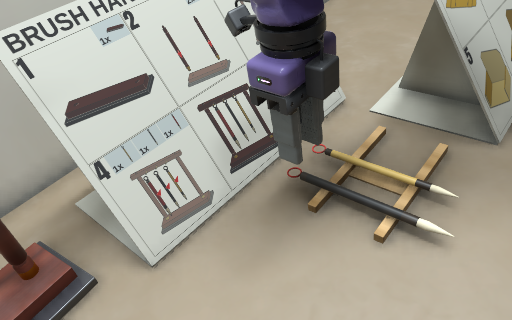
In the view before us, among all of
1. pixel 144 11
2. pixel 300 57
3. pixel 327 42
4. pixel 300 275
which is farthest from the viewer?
pixel 144 11

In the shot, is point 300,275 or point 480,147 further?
point 480,147

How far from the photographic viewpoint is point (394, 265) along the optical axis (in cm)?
44.7

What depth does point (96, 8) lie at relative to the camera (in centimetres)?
48.4

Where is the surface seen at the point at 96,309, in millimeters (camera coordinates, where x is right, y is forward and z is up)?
(-178, 463, -167)

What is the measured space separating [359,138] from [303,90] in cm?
23.7

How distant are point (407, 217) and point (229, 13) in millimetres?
300

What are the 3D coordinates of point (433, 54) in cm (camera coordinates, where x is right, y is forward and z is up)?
(27.2, 63.7, 16.2)

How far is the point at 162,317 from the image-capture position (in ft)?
1.450

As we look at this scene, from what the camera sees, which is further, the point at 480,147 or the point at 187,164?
the point at 480,147

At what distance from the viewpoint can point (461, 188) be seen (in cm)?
51.6

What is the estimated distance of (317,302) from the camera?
427 millimetres

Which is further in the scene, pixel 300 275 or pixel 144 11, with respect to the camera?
pixel 144 11

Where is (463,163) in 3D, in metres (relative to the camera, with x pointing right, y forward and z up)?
(0.275, 0.549, -0.005)

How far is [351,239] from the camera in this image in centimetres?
48.2

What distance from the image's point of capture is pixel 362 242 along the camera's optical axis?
0.476 metres

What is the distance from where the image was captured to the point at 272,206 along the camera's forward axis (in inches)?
21.39

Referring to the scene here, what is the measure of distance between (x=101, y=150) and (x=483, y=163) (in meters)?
0.479

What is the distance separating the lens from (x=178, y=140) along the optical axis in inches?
20.69

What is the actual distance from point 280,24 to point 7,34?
0.935ft

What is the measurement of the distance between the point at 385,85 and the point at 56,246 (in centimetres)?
57.7

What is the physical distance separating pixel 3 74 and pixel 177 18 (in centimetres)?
25.4

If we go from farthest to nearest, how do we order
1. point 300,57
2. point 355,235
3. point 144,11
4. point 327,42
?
point 144,11 → point 355,235 → point 327,42 → point 300,57
